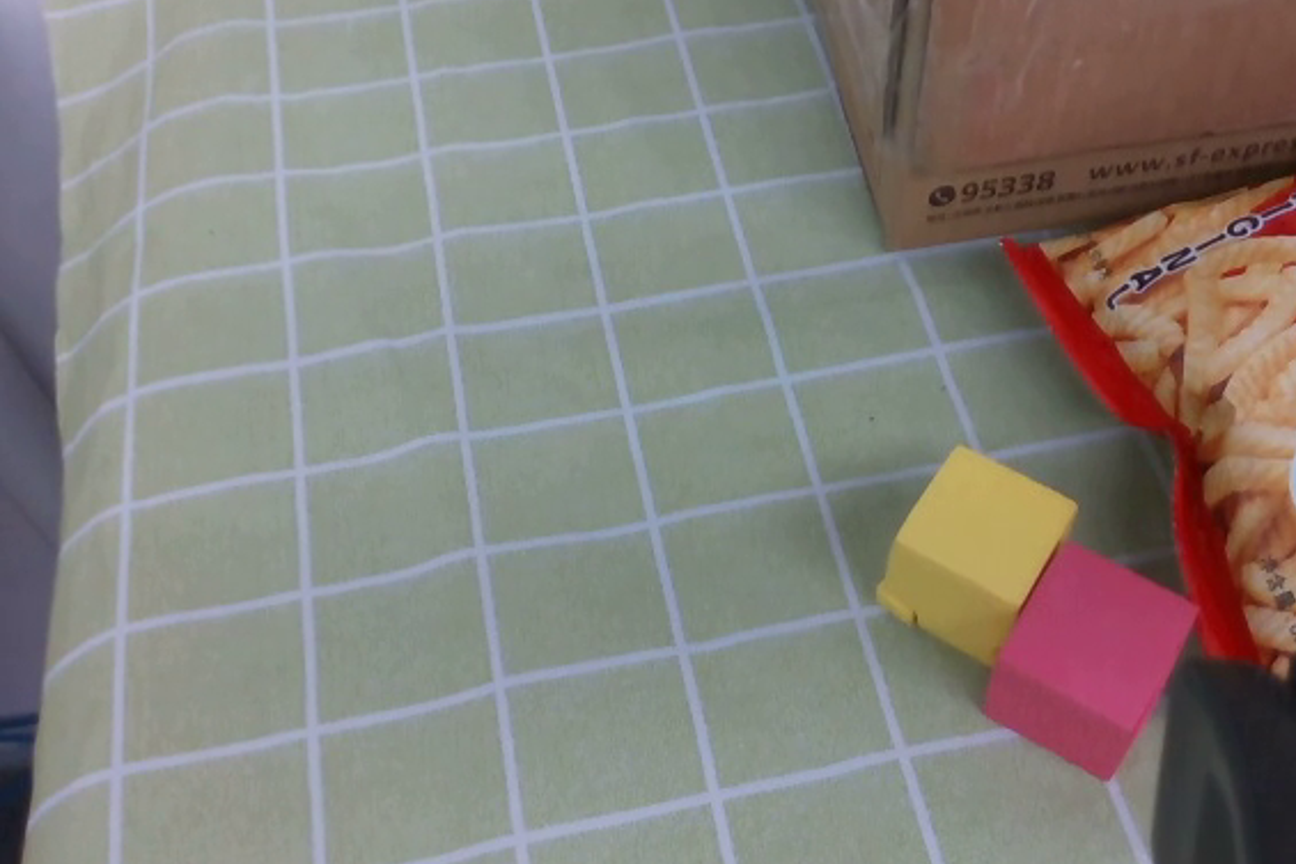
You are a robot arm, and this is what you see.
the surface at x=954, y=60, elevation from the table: 8.5 cm
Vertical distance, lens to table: 33.4 cm
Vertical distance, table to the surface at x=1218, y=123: 4.5 cm
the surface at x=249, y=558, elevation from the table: 0.0 cm
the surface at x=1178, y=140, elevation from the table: 3.9 cm
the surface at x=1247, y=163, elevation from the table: 2.5 cm
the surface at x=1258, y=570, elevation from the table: 4.2 cm
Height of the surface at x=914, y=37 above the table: 9.0 cm
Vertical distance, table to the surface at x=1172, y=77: 6.7 cm
